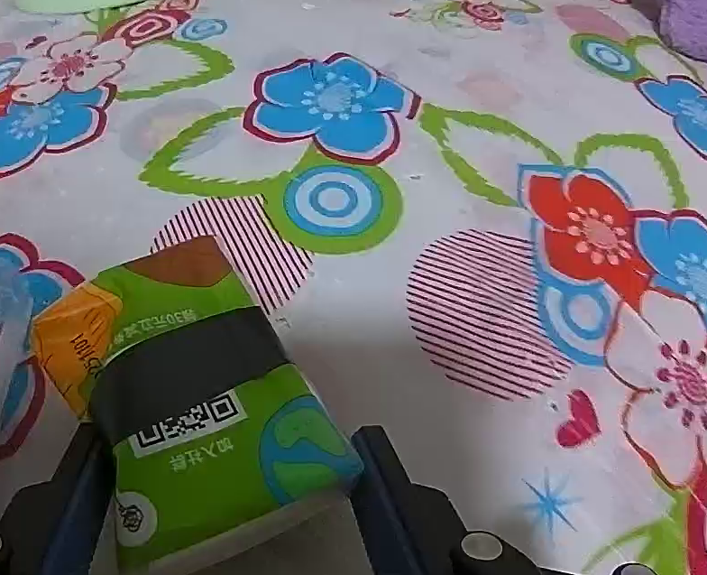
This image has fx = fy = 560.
**Question:** What's the camera depth reading for the point at (618, 486)?
**Answer:** 13.9 cm

**Question:** Need depth of the point at (328, 206) from the camera.
**Answer:** 19.5 cm

**Question:** Which lies at a shorter distance from the camera: the point at (420, 87) or the point at (258, 401)?
**Answer:** the point at (258, 401)

**Question:** What's the range from the camera to the point at (573, 481)?
**Answer:** 13.9 cm

**Question:** Which is further into the scene, the point at (537, 500) or the point at (361, 469)?
**Answer:** the point at (537, 500)

**Question:** What's the distance between the point at (328, 206) and the point at (618, 486)?
**Answer:** 13.2 cm

